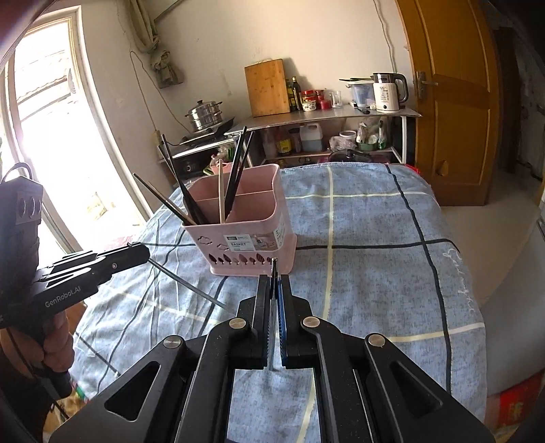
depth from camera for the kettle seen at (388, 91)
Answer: 81.2 cm.
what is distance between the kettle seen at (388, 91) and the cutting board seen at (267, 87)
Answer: Straight line: 88.1 cm.
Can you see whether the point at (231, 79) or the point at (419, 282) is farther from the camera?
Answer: My answer is the point at (231, 79).
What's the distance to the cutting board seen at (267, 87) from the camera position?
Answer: About 130.7 cm from the camera.
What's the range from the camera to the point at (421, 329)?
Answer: Roughly 18.4 cm.
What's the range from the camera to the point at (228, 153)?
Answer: Close to 137.1 cm.
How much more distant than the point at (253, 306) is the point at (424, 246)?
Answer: 17.7 cm behind.
